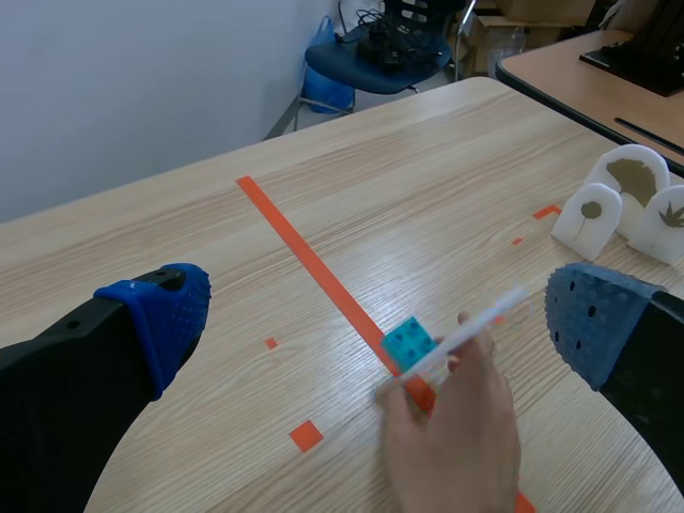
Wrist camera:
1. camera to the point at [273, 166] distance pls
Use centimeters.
It's 56.4 centimeters away.
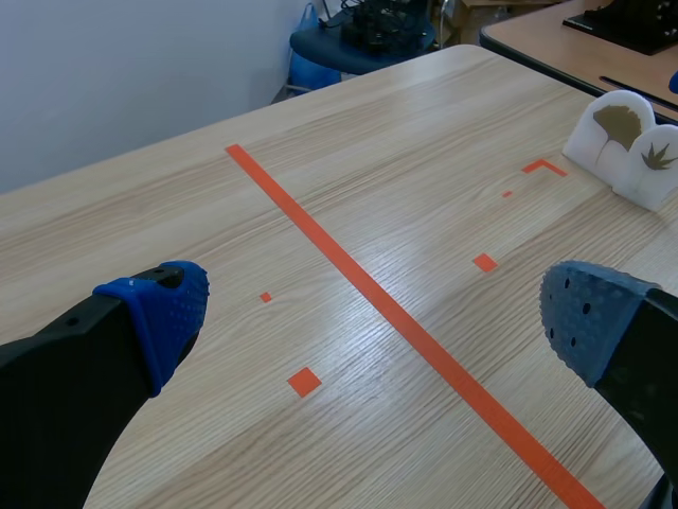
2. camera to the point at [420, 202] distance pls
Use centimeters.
It's 47.7 centimeters away.
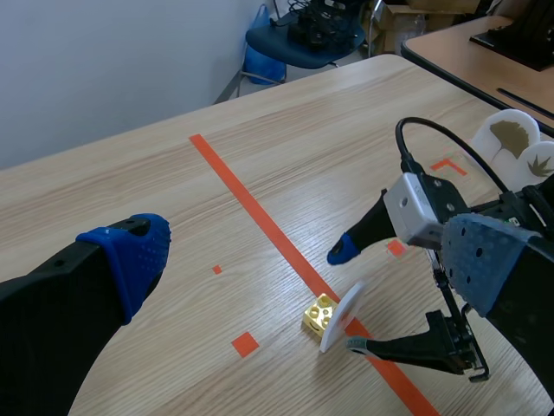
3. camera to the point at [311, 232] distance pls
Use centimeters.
It's 43.0 centimeters away.
